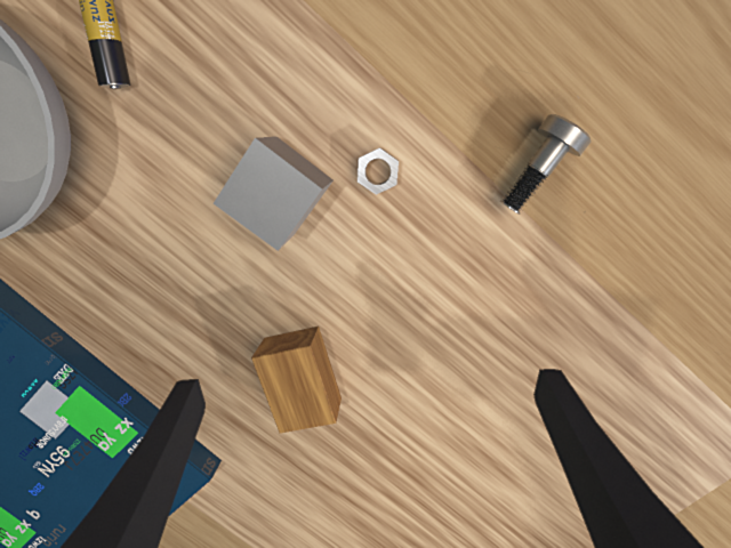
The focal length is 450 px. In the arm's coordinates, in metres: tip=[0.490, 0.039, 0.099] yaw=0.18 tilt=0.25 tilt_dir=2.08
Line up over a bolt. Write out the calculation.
Bolt: pixel (547, 158)
Where the gripper would land: (386, 243)
Error right in the image ≈ 0.075 m
Error up in the image ≈ 0.043 m
Image right, in the arm's axes = (cos(yaw), sin(yaw)) = (cos(0.18), sin(0.18)) = (0.984, 0.179)
Image up, in the arm's axes = (-sin(yaw), cos(yaw)) = (-0.179, 0.984)
Move = error right × image right + error up × image up = 0.075 × (0.984, 0.179) + 0.043 × (-0.179, 0.984) = (0.066, 0.056) m
Target = tip + move = (0.490, 0.039) + (0.066, 0.056) = (0.556, 0.095) m
Distance to move = √(0.066² + 0.056²) = 0.087 m
Lined up before moving (within 0.02 m)? 0.087 ≥ 0.02, so no
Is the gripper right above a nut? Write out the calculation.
Nut: pixel (364, 177)
Where the gripper would land: (386, 243)
Error right in the image ≈ -0.010 m
Error up in the image ≈ 0.035 m
Image right, in the arm's axes = (cos(yaw), sin(yaw)) = (cos(0.18), sin(0.18)) = (0.984, 0.179)
Image up, in the arm's axes = (-sin(yaw), cos(yaw)) = (-0.179, 0.984)
Move = error right × image right + error up × image up = -0.010 × (0.984, 0.179) + 0.035 × (-0.179, 0.984) = (-0.016, 0.033) m
Target = tip + move = (0.490, 0.039) + (-0.016, 0.033) = (0.474, 0.072) m
Distance to move = √((-0.016)² + 0.033²) = 0.037 m
Lined up (within 0.02 m)? 0.037 ≥ 0.02, so no
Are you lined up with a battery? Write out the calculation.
Battery: pixel (105, 43)
Where the gripper would land: (386, 243)
Error right in the image ≈ -0.127 m
Error up in the image ≈ 0.098 m
Image right, in the arm's axes = (cos(yaw), sin(yaw)) = (cos(0.18), sin(0.18)) = (0.984, 0.179)
Image up, in the arm's axes = (-sin(yaw), cos(yaw)) = (-0.179, 0.984)
Move = error right × image right + error up × image up = -0.127 × (0.984, 0.179) + 0.098 × (-0.179, 0.984) = (-0.143, 0.074) m
Target = tip + move = (0.490, 0.039) + (-0.143, 0.074) = (0.347, 0.113) m
Distance to move = √((-0.143)² + 0.074²) = 0.161 m
Lined up (within 0.02 m)? 0.161 ≥ 0.02, so no
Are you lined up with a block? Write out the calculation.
Block: pixel (272, 191)
Where the gripper would land: (386, 243)
Error right in the image ≈ -0.049 m
Error up in the image ≈ 0.033 m
Image right, in the arm's axes = (cos(yaw), sin(yaw)) = (cos(0.18), sin(0.18)) = (0.984, 0.179)
Image up, in the arm's axes = (-sin(yaw), cos(yaw)) = (-0.179, 0.984)
Move = error right × image right + error up × image up = -0.049 × (0.984, 0.179) + 0.033 × (-0.179, 0.984) = (-0.054, 0.024) m
Target = tip + move = (0.490, 0.039) + (-0.054, 0.024) = (0.436, 0.063) m
Distance to move = √((-0.054)² + 0.024²) = 0.059 m
Lined up (within 0.02 m)? 0.059 ≥ 0.02, so no
